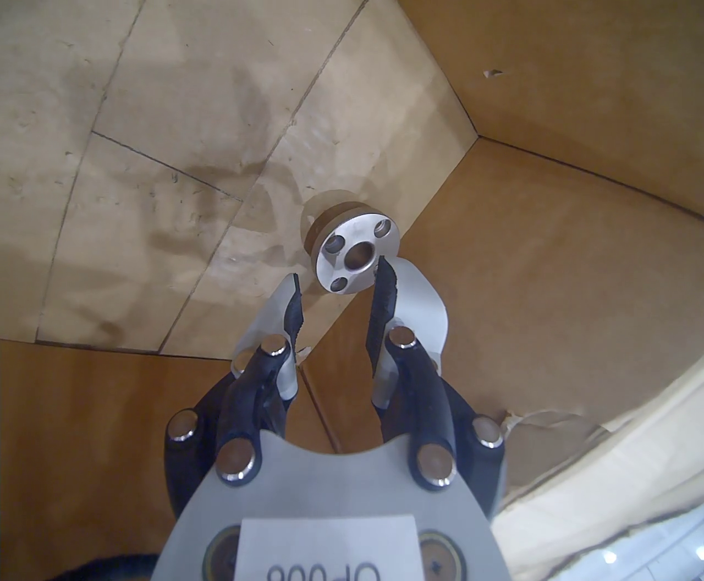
### what depth is the small round silver metal disc at <353, 255> at
(Unit: millimetres)
I'd say 159 millimetres.

### How far off is the small round silver metal disc at <353, 255> from the brown cardboard box at <551, 248>? (Unit: millimetres)
roughly 104 millimetres

### Report the depth value at the brown cardboard box at <551, 248>. (Unit: millimetres)
Its depth is about 126 millimetres.

